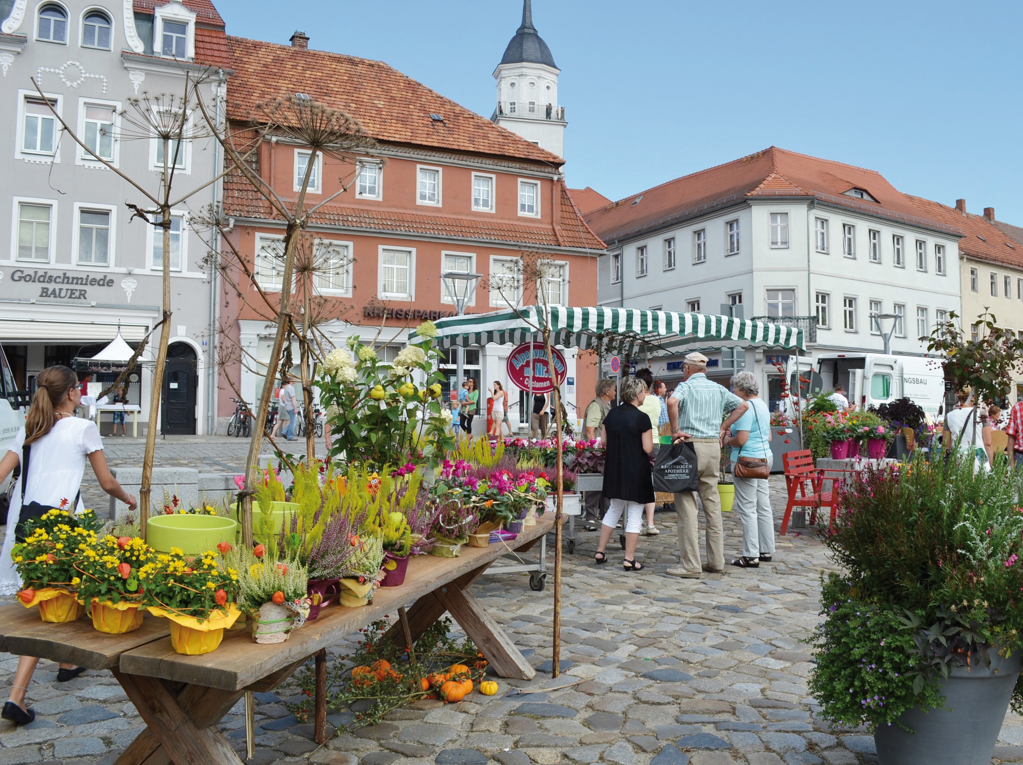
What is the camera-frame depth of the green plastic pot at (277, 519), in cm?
287.3
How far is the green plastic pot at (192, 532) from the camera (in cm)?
258.6
